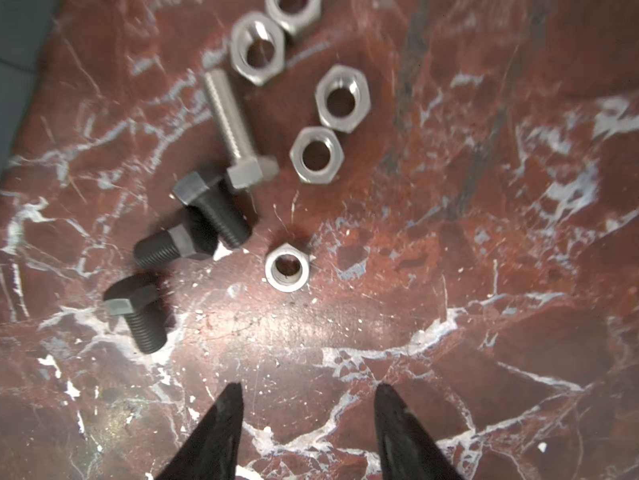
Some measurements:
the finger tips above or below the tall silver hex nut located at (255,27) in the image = below
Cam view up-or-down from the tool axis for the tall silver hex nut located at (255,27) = up
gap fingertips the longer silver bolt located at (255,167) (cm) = 8.7
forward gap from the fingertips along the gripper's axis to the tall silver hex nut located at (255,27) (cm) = 8.4
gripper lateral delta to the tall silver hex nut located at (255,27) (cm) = left: 2.0
